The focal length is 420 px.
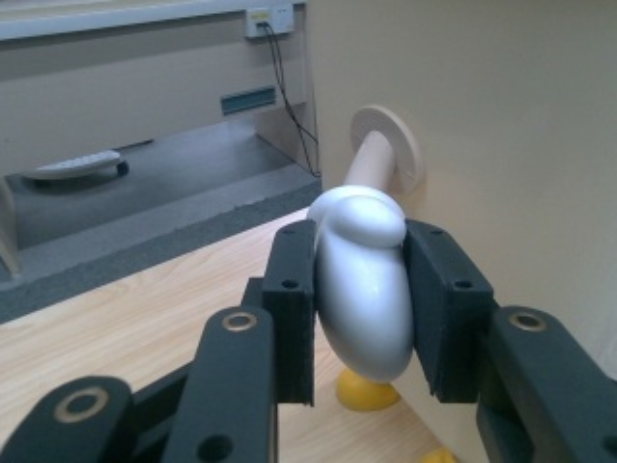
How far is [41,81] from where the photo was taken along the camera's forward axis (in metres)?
1.145

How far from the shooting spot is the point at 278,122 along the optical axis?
6.117 ft

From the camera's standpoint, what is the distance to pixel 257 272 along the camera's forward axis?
411 mm

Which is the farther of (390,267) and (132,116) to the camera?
(132,116)

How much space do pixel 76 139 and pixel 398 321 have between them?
1413mm

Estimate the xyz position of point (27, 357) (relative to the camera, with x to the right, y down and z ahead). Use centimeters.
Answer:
(-22.5, 10.2, 33.9)

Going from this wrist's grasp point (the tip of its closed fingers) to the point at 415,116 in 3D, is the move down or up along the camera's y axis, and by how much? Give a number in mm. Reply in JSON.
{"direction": "up", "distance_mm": 41}

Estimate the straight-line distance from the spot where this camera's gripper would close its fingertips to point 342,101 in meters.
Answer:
0.082

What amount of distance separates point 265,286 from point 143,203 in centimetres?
171.5

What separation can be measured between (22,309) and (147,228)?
45.4 cm

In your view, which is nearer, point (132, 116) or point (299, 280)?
point (299, 280)

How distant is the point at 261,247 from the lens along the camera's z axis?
17.45 inches

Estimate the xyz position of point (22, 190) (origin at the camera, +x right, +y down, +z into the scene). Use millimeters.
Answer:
(-1204, -174, 1778)

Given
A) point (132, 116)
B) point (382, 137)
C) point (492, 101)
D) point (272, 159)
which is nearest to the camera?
point (492, 101)

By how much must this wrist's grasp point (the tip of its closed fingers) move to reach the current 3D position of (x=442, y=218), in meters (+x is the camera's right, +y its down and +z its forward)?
(0.031, -0.011, 0.019)

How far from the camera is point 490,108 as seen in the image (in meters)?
0.099

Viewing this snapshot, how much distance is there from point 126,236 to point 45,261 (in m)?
0.258

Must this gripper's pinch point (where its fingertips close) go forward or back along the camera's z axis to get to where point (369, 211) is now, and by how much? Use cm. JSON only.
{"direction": "back", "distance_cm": 2.2}

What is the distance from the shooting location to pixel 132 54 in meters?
1.222

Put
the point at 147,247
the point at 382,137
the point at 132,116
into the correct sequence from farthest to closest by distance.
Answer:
1. the point at 147,247
2. the point at 132,116
3. the point at 382,137

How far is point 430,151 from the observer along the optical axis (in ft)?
0.398

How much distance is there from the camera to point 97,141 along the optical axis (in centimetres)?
130.1

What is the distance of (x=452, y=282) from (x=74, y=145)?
143.2 centimetres

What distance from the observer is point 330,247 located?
9.3 cm

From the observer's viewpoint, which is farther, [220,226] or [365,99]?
[220,226]

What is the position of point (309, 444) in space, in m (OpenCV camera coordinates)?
(0.001, 0.139, 0.273)

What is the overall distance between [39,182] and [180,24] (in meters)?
1.051
